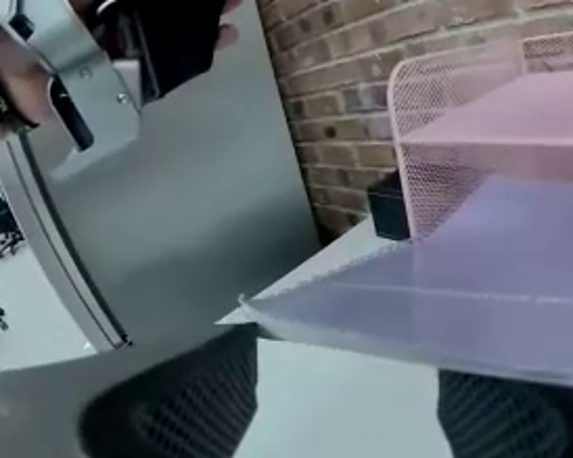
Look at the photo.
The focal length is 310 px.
How far is the spot at (80, 164) from where the picture was taken?
a: 244 millimeters
b: 157 millimeters
b: 157 millimeters

Camera-to-spot at (228, 130) range?
a: 425 millimeters
b: 921 millimeters
c: 289 millimeters
d: 626 millimeters
d: 626 millimeters

Depth check: is the spot at (166, 266) in front of the spot at (477, 7) from the camera's point of view?
a: No
b: Yes
a: No

